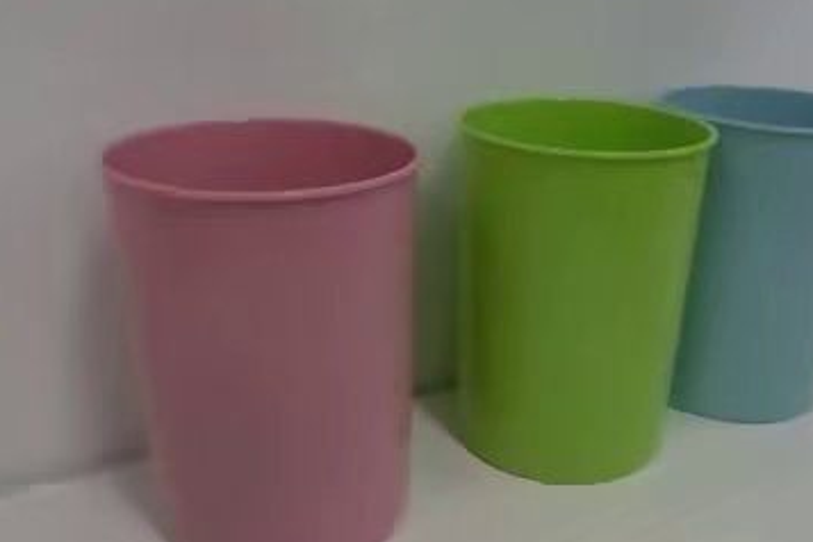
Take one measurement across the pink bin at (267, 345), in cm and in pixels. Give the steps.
True size ≈ 14.6 cm
Edge pixels: (133, 349), (411, 349)
Size in the image = 411 − 133 = 278 px
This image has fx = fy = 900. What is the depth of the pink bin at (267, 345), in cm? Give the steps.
Distance = focal length × true size ÷ size in the image = 900 × 14.6 ÷ 278 = 47.3 cm
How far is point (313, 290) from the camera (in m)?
0.430
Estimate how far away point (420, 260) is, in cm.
65.1
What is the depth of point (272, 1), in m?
0.528
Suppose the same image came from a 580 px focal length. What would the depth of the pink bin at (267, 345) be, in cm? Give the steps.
Distance = focal length × true size ÷ size in the image = 580 × 14.6 ÷ 278 = 30.5 cm
